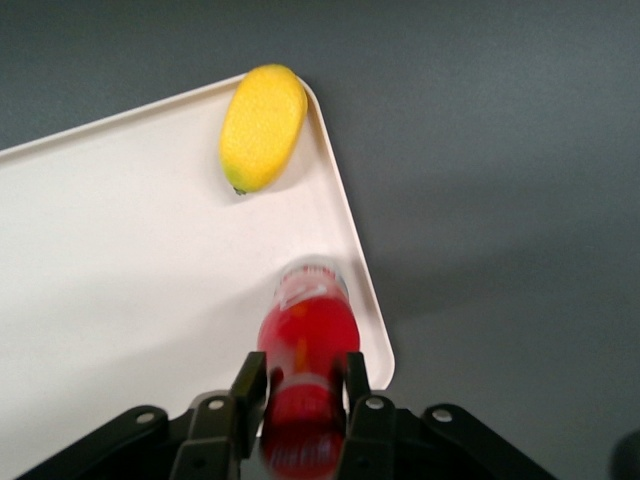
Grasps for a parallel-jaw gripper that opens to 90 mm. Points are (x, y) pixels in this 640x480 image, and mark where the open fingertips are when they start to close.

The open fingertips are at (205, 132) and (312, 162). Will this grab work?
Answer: Yes

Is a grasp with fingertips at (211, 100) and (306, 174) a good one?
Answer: Yes

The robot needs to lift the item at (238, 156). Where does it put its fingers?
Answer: [[213, 115], [310, 152]]

